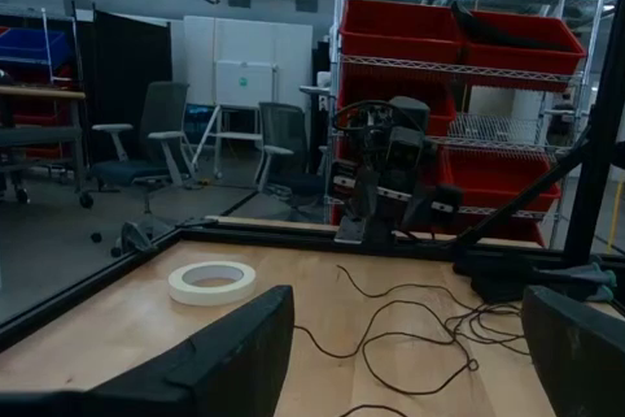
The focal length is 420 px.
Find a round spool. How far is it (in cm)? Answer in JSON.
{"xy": [196, 295], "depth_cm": 52.3}
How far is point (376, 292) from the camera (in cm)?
60.8
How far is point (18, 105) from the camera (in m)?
3.353
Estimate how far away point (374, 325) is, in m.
0.514
